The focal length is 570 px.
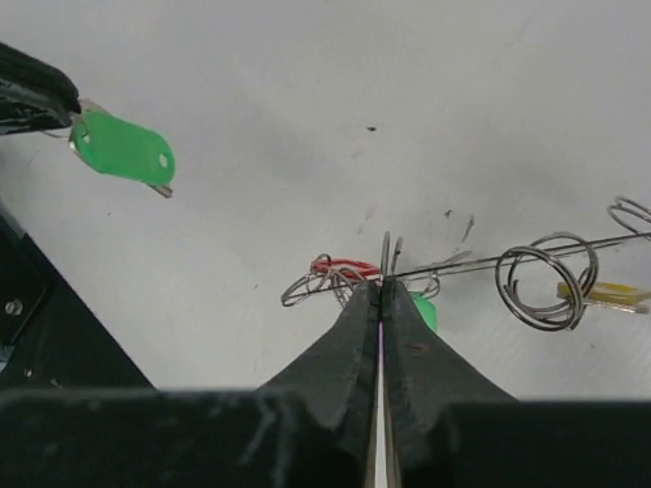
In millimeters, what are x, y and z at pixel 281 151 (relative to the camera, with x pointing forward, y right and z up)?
(410, -30, 66)

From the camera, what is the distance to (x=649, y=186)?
295 mm

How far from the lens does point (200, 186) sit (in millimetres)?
441

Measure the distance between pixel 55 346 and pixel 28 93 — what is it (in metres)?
0.375

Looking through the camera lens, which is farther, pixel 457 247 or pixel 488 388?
pixel 457 247

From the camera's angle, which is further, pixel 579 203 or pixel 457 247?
pixel 457 247

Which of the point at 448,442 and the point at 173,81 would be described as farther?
the point at 173,81

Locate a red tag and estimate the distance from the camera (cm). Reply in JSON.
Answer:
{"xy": [341, 266], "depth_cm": 37.7}

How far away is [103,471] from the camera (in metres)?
0.032

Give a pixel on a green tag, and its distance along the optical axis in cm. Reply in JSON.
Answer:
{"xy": [125, 151], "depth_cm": 19.6}

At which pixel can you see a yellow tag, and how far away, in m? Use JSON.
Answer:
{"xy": [610, 294], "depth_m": 0.298}

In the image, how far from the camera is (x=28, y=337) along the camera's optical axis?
50.6cm

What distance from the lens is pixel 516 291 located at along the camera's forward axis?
32.1cm

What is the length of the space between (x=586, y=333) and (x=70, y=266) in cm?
40.5

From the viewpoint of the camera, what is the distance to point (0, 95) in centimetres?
16.2

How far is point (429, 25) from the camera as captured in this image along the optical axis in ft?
1.206

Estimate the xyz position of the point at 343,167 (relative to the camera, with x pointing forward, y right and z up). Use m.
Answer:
(0.385, 0.013, 0.052)

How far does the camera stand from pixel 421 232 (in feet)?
1.161

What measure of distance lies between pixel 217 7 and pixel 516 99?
256mm

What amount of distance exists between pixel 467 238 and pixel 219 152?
20.3 cm
